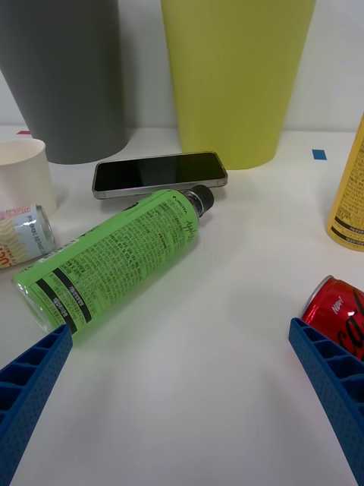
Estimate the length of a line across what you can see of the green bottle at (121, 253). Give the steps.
Actual span ≈ 5.8 cm
Edges: (103, 223), (139, 282)
Span in the image = √((139 - 103)² + (282 - 223)²) = 69 px
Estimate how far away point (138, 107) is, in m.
0.582
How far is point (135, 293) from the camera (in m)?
0.272
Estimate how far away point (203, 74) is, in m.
0.366
